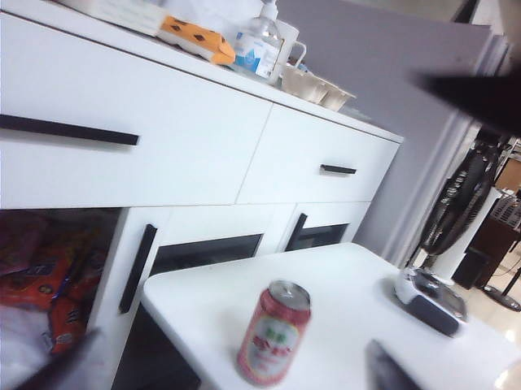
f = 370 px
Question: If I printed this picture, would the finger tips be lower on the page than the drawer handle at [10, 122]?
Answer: Yes

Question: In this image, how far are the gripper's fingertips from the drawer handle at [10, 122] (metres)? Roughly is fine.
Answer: 0.34 m

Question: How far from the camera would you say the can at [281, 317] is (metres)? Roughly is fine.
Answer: 0.41 m

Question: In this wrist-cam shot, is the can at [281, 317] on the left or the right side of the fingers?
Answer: Right

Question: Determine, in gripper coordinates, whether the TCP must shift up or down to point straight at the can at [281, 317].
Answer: Down

